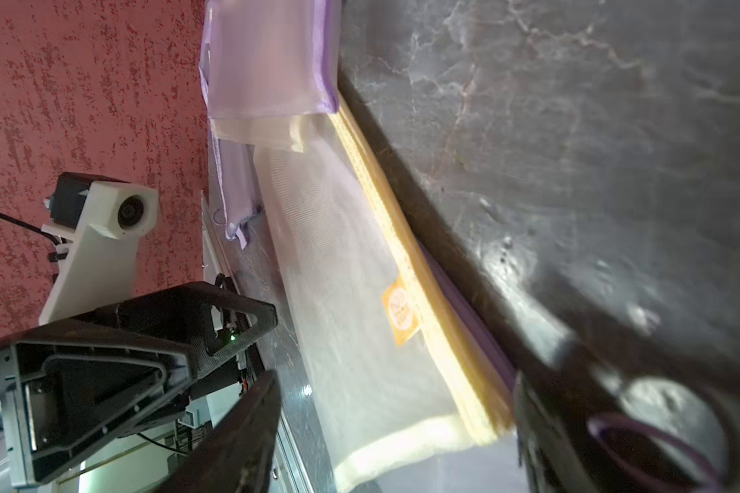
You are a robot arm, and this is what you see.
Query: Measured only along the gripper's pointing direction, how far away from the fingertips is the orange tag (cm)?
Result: ~4.3 centimeters.
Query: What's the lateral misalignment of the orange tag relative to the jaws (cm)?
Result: Right 0.4 centimeters.
